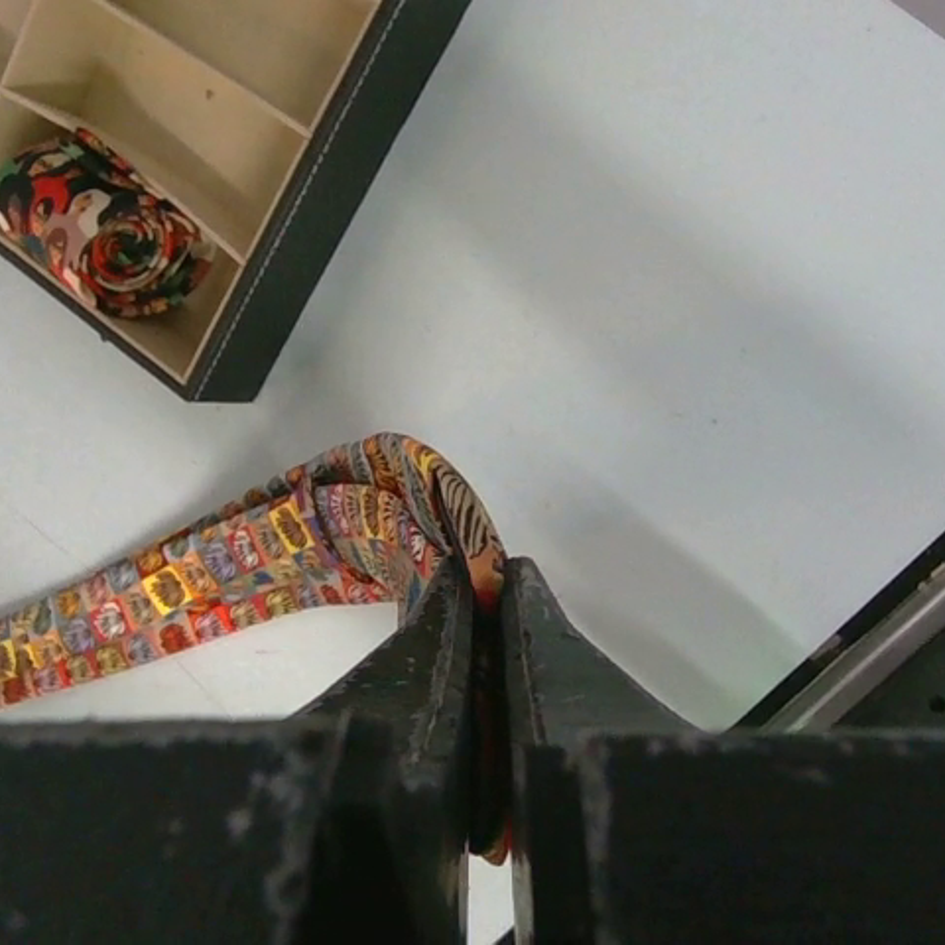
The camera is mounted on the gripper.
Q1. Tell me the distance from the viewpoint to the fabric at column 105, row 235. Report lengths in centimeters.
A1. approx. 35 cm

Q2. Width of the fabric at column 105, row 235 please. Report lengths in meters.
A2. approx. 0.05 m

